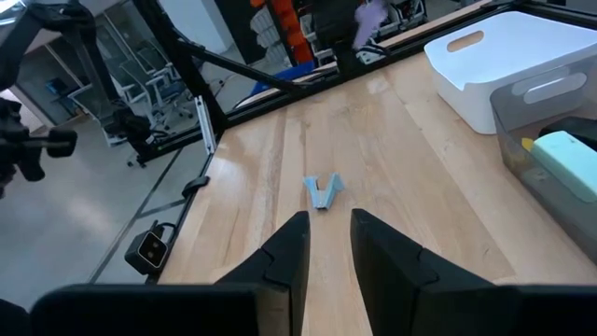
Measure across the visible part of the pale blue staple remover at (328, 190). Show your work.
Actual size ≈ 4.8 cm
Edges: (310, 193), (343, 189)
Size in pixels = √((343 − 310)² + (193 − 189)²) = 33 px
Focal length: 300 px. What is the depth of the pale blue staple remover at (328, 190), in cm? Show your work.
Depth = focal length × actual size ÷ size in pixels = 300 × 4.8 ÷ 33 = 43.6 cm
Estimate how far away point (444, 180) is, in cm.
35.9
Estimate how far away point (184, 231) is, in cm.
50.3
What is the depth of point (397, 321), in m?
0.07
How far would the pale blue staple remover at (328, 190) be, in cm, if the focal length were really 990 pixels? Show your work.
Depth = focal length × actual size ÷ size in pixels = 990 × 4.8 ÷ 33 = 144.0 cm
